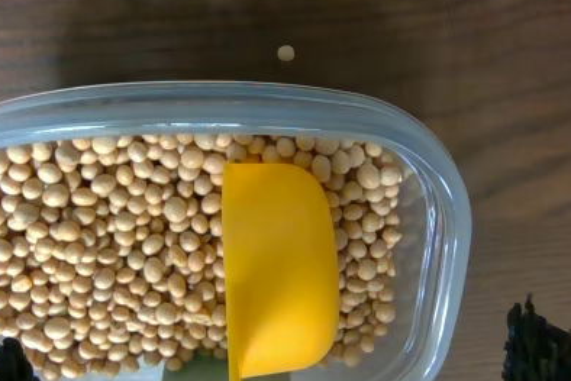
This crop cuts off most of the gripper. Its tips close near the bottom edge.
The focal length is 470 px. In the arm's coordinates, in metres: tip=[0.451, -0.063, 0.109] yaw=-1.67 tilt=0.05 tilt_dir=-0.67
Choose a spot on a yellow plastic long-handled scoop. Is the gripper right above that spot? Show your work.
Yellow plastic long-handled scoop: pixel (278, 233)
Going straight down, the gripper lands at: (250, 275)
Error right in the picture ~ 0.008 m
Error up in the picture ~ 0.010 m
Picture right, in the arm's axes = (cos(yaw), sin(yaw)) = (cos(-1.67), sin(-1.67)) = (-0.099, -0.995)
Picture up, in the arm's axes = (-sin(yaw), cos(yaw)) = (0.995, -0.099)
Move = error right * picture right + error up * picture up = 0.008 * (-0.099, -0.995) + 0.010 * (0.995, -0.099) = (0.009, -0.009) m
Goal = tip + move = (0.451, -0.063) + (0.009, -0.009) = (0.460, -0.072) m
Length of the move = sqrt(0.009**2 + (-0.009)**2) = 0.013 m
Lined up (within 0.02 m)? 0.013 < 0.02, so yes
